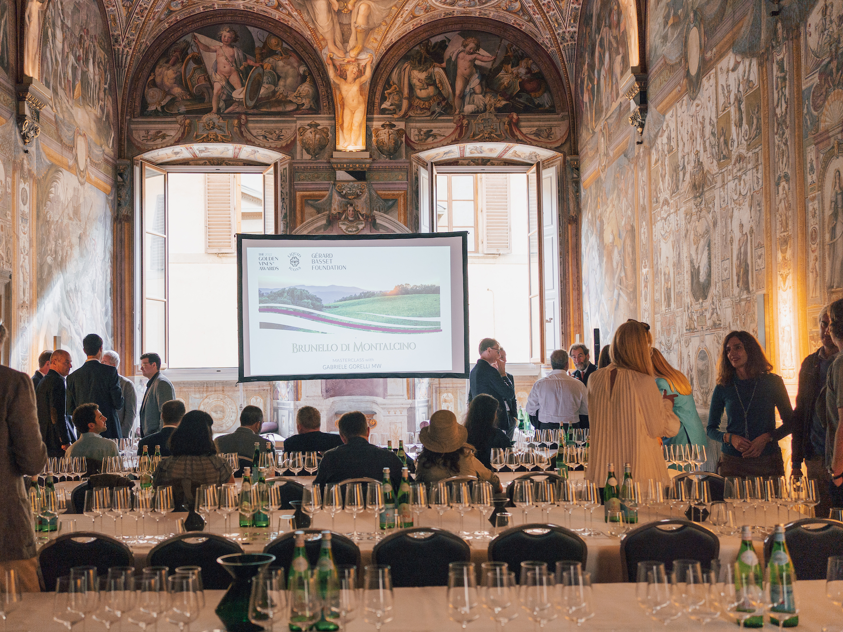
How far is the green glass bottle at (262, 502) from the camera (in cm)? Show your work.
Edge pixels: (261, 469), (260, 527)
True size ~ 30.6 cm
Size in the image = sqrt((261 - 260)**2 + (527 - 469)**2) = 58 px
Focal length ~ 880 px
Depth = focal length * true size / size in the image = 880 * 30.6 / 58 = 464.3 cm
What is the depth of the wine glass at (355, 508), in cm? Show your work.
Edge pixels: (356, 482), (356, 542)
True size ~ 28.7 cm
Size in the image = 542 - 482 = 60 px
Depth = focal length * true size / size in the image = 880 * 28.7 / 60 = 420.9 cm
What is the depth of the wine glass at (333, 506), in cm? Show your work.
Edge pixels: (333, 483), (333, 530)
True size ~ 22.7 cm
Size in the image = 530 - 483 = 47 px
Depth = focal length * true size / size in the image = 880 * 22.7 / 47 = 425.0 cm
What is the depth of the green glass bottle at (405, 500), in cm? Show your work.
Edge pixels: (402, 466), (408, 527)
True size ~ 31.6 cm
Size in the image = sqrt((408 - 402)**2 + (527 - 466)**2) = 61 px
Depth = focal length * true size / size in the image = 880 * 31.6 / 61 = 455.9 cm
